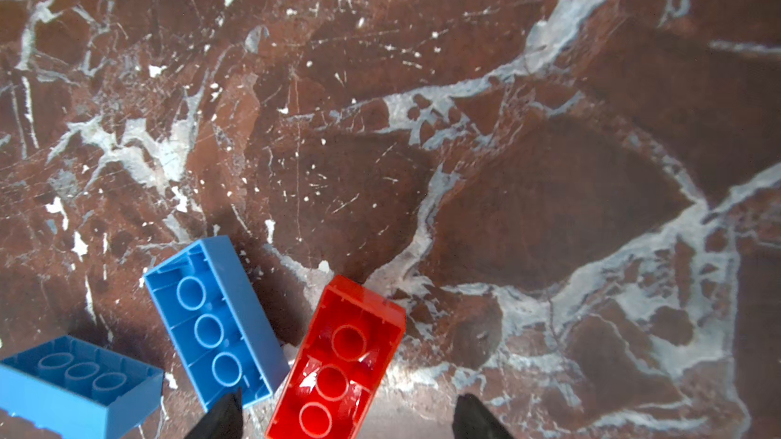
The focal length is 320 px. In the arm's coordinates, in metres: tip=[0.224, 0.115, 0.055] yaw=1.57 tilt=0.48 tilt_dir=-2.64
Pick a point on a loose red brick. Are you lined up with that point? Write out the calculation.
Loose red brick: pixel (337, 372)
Where the gripper would land: (355, 370)
Offset right in the image ≈ -0.007 m
Offset up in the image ≈ -0.002 m
Image right, in the arm's axes = (cos(yaw), sin(yaw)) = (cos(1.57), sin(1.57)) = (0.001, 1.000)
Image up, in the arm's axes = (-sin(yaw), cos(yaw)) = (-1.000, 0.001)
Move = offset right × image right + offset up × image up = -0.007 × (0.001, 1.000) + (-0.002) × (-1.000, 0.001) = (0.002, -0.007) m
New position = tip + move = (0.224, 0.115) + (0.002, -0.007) = (0.226, 0.108) m
Distance to move = √(0.002² + (-0.007)²) = 0.007 m
Lined up (within 0.02 m)? 0.007 < 0.02, so yes
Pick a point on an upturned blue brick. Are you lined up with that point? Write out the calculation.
Upturned blue brick: pixel (217, 328)
Where the gripper would land: (355, 370)
Offset right in the image ≈ -0.060 m
Offset up in the image ≈ 0.008 m
Image right, in the arm's axes = (cos(yaw), sin(yaw)) = (cos(1.57), sin(1.57)) = (0.001, 1.000)
Image up, in the arm's axes = (-sin(yaw), cos(yaw)) = (-1.000, 0.001)
Move = offset right × image right + offset up × image up = -0.060 × (0.001, 1.000) + 0.008 × (-1.000, 0.001) = (-0.008, -0.060) m
New position = tip + move = (0.224, 0.115) + (-0.008, -0.060) = (0.216, 0.055) m
Distance to move = √((-0.008)² + (-0.060)²) = 0.061 m
Lined up (within 0.02 m)? 0.061 ≥ 0.02, so no
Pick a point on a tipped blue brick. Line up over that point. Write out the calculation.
Tipped blue brick: pixel (74, 392)
Where the gripper would land: (355, 370)
Offset right in the image ≈ -0.121 m
Offset up in the image ≈ -0.018 m
Image right, in the arm's axes = (cos(yaw), sin(yaw)) = (cos(1.57), sin(1.57)) = (0.001, 1.000)
Image up, in the arm's axes = (-sin(yaw), cos(yaw)) = (-1.000, 0.001)
Move = offset right × image right + offset up × image up = -0.121 × (0.001, 1.000) + (-0.018) × (-1.000, 0.001) = (0.018, -0.121) m
New position = tip + move = (0.224, 0.115) + (0.018, -0.121) = (0.242, -0.006) m
Distance to move = √(0.018² + (-0.121)²) = 0.122 m
Lined up already (within 0.02 m)? 0.122 ≥ 0.02, so no
